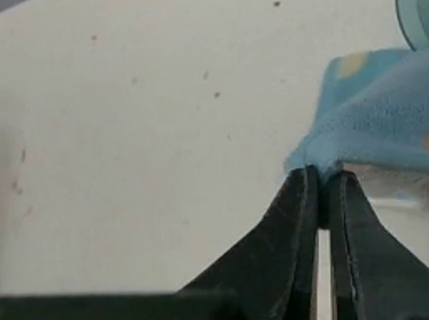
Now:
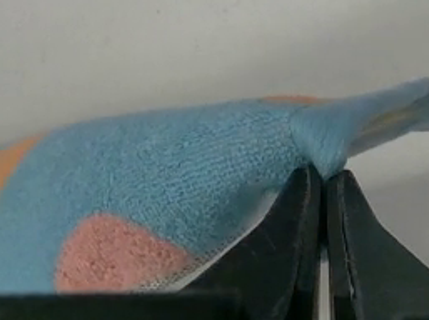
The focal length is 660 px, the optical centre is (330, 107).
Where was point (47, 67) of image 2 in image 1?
[119, 171]
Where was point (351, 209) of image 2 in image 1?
on the gripper
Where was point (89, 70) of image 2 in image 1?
[158, 180]
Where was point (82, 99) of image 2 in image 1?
[148, 206]
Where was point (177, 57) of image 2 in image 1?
[242, 182]
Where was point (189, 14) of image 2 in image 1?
[257, 143]
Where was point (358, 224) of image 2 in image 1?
on the gripper
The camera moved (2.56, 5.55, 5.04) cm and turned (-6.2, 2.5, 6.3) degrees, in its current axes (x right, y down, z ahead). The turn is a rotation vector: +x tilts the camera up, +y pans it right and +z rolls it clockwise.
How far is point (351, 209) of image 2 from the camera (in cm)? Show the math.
Match in image 1: it moves with the camera, so can't triangulate
Depth ≈ 11.5 cm
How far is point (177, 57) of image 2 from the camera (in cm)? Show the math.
Match in image 1: (242, 182)
Lens distortion: small
With the camera's turn undone = (242, 182) rotated by (6.2, -2.5, -6.3) degrees = (218, 121)
Shift in y = 121 − 57 = 64 px
Pixels from centre = 121 − 107 = 14 px
Depth = (focal length × move down − pixels from centre × move ahead) ÷ shift = (660 × 5.55 − 14 × 5.04) ÷ 64 = (3663 − 70.56) ÷ 64 = 3592.44 ÷ 64 = 56.1 cm
